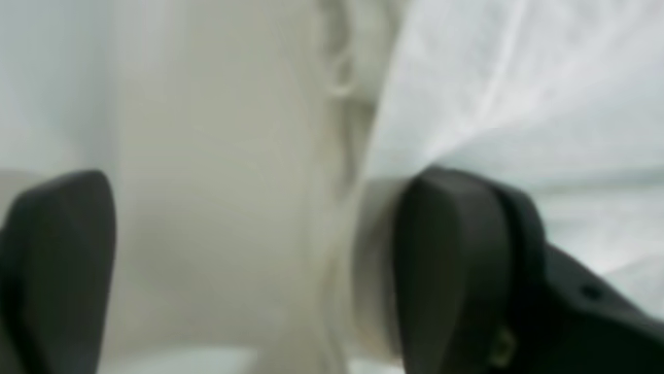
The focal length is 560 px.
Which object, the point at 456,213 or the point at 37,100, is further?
the point at 37,100

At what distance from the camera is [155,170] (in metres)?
0.124

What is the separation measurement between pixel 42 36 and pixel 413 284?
0.092 m

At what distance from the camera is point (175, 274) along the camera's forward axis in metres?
0.126

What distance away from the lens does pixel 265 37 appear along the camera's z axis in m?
0.131

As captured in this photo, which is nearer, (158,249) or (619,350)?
(619,350)

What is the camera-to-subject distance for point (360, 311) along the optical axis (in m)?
0.111

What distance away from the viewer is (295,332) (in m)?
0.135

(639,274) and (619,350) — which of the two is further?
(639,274)

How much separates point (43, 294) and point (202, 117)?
0.199 feet

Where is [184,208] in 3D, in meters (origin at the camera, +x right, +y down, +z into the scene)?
(-0.034, 0.005, 0.126)

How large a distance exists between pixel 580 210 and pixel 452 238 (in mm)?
55

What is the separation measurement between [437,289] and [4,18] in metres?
0.103

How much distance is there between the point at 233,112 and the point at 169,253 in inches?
1.41

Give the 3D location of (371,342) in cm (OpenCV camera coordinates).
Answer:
(0.8, 3.2, 11.3)

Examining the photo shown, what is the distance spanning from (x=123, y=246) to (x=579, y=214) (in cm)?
10.0

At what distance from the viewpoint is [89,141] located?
0.393 ft

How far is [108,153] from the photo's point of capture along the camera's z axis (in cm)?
12.1

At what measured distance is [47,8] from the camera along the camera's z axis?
0.117 m

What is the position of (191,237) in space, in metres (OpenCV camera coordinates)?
(-0.033, 0.012, 0.127)

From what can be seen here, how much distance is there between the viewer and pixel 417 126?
107mm
